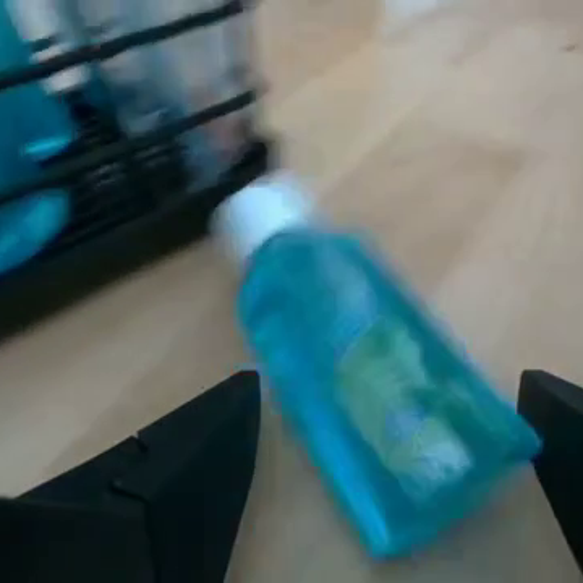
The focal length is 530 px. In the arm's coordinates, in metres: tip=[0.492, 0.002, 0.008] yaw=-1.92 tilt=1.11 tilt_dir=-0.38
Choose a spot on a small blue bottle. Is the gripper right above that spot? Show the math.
Small blue bottle: at (373, 397)
Where the gripper would land: (386, 388)
Gap right in the image ≈ -0.004 m
Gap up in the image ≈ -0.010 m
Image right, in the arm's axes = (cos(yaw), sin(yaw)) = (cos(-1.92), sin(-1.92)) = (-0.342, -0.940)
Image up, in the arm's axes = (-sin(yaw), cos(yaw)) = (0.940, -0.342)
Move = gap right * image right + gap up * image up = -0.004 * (-0.342, -0.940) + (-0.010) * (0.940, -0.342) = (-0.008, 0.007) m
Goal = tip + move = (0.492, 0.002) + (-0.008, 0.007) = (0.484, 0.009) m
Length of the move = sqrt((-0.008)^2 + 0.007^2) = 0.011 m
Lined up (within 0.02 m)? 0.011 < 0.02, so yes
